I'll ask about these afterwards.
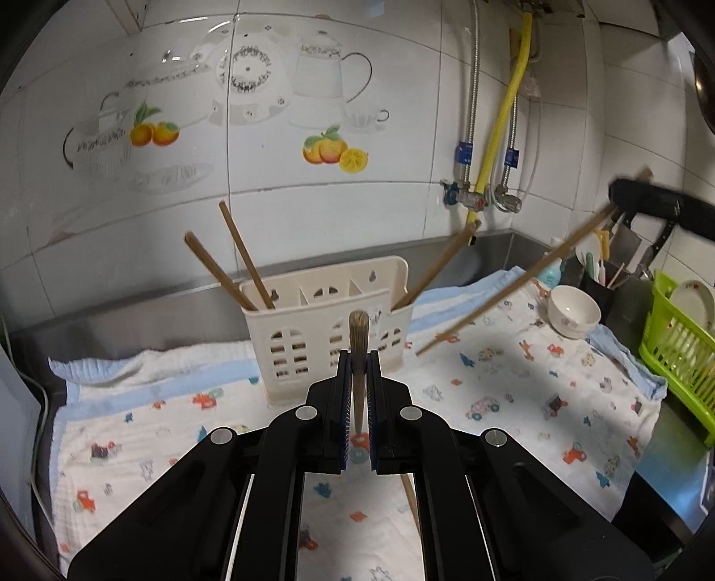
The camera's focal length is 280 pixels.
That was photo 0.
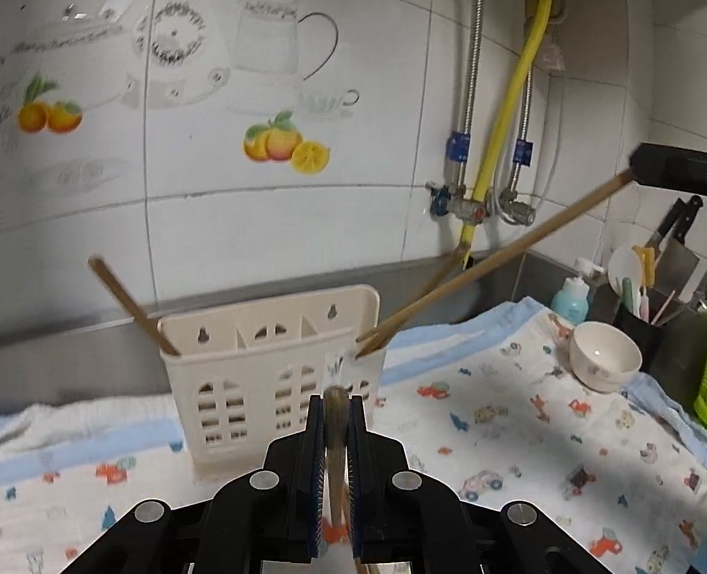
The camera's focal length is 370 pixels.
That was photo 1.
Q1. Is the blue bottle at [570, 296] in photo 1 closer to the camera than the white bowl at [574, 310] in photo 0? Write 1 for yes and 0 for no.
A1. 0

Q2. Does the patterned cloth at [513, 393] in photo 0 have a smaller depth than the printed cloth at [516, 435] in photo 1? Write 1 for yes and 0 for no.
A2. 1

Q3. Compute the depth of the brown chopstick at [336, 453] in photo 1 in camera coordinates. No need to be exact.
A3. 11cm

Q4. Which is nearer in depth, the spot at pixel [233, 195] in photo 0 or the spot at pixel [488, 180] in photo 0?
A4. the spot at pixel [233, 195] in photo 0

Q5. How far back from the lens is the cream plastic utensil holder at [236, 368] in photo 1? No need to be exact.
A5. 25cm

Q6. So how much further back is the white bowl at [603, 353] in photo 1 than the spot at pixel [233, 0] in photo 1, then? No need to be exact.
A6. 24cm

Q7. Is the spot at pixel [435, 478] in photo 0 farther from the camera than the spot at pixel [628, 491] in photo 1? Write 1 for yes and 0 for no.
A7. 0

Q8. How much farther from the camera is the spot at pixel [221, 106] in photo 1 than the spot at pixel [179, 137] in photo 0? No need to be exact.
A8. 8cm

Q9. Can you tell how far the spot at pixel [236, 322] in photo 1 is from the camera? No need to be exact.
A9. 31cm

